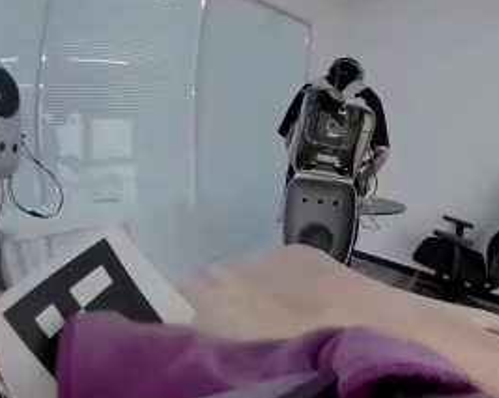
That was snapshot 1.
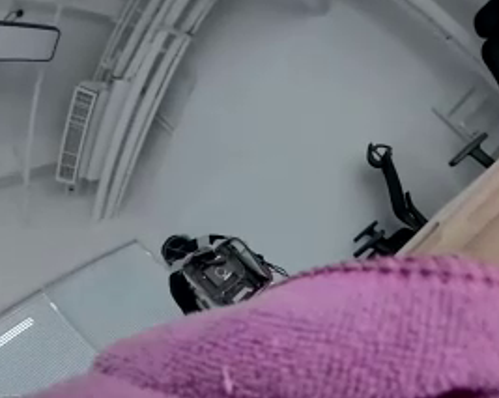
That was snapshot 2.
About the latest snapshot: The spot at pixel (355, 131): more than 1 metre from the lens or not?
yes
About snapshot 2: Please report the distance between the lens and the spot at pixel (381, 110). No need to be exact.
About 2.0 metres.
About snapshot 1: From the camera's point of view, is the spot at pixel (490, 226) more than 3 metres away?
no
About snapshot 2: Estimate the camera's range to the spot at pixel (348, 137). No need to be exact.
The spot at pixel (348, 137) sits about 2.1 metres away.
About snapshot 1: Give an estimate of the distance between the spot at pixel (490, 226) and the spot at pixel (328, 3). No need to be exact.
Roughly 2.8 metres in a straight line.
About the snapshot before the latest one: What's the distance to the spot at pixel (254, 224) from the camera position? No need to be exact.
2.8 metres, roughly.
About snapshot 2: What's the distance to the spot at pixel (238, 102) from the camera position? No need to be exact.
Estimated at 2.6 metres.
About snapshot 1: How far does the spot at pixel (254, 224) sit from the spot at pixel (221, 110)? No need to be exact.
I get 1.1 metres.
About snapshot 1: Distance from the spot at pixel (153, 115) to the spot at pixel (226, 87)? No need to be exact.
0.6 metres or so.
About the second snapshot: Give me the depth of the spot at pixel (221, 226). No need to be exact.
The depth is 2.9 metres.
